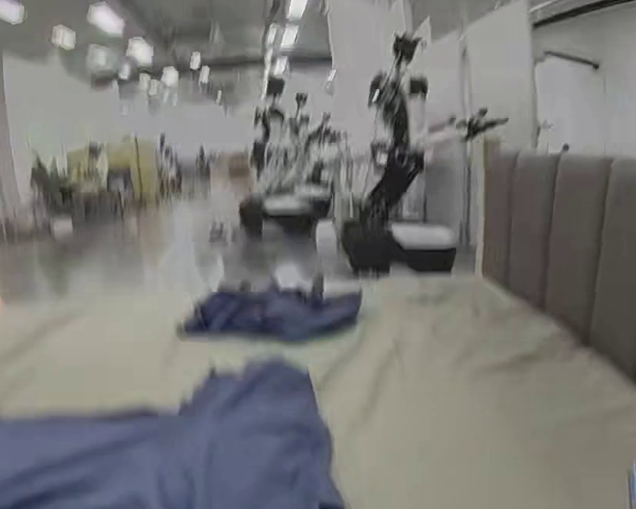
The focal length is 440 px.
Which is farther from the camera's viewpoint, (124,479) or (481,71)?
(481,71)

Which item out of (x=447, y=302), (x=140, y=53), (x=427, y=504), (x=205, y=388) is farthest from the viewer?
(x=140, y=53)

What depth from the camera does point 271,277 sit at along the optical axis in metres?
3.15

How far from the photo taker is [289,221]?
14.268ft

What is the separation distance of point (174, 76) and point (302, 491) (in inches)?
316.69

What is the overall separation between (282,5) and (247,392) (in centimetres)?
829.1

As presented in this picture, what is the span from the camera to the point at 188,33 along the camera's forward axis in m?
7.22

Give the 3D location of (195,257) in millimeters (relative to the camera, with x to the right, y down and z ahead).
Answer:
(-1085, 17, 3834)

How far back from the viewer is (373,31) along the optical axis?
19.847ft

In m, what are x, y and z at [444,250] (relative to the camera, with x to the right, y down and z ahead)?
(0.786, -0.045, 2.729)

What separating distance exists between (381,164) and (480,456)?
2.52 metres

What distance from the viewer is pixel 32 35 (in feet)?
20.12

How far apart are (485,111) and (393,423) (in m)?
2.50

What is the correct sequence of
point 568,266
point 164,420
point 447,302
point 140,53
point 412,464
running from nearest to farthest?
point 412,464 → point 164,420 → point 568,266 → point 447,302 → point 140,53

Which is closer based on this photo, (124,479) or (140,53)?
(124,479)

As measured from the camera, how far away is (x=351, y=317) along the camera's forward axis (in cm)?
88.9

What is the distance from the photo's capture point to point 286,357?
2.461 ft

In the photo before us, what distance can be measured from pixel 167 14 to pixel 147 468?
8.39m

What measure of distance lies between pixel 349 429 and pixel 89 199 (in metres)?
7.24

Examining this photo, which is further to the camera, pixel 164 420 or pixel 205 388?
pixel 205 388

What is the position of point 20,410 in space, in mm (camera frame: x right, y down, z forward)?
(-454, 230, 539)

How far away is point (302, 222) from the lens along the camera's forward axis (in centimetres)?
437.9

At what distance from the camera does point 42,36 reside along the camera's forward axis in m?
6.21
